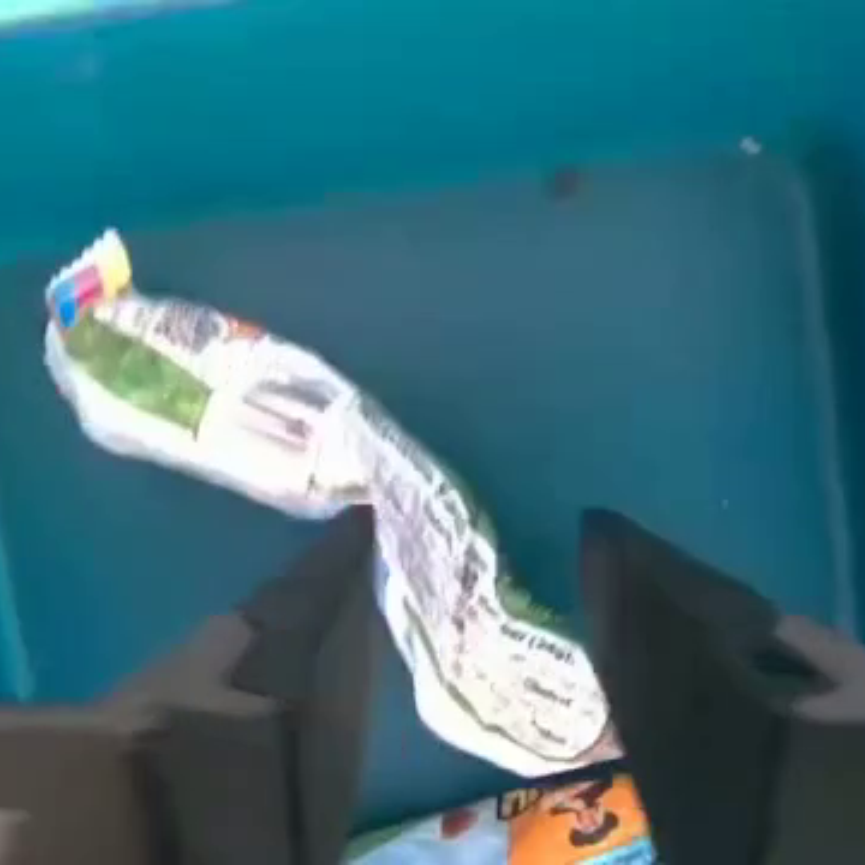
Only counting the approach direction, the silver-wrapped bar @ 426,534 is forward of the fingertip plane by 1.4 cm.
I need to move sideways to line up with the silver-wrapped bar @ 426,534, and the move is 0.6 cm left.
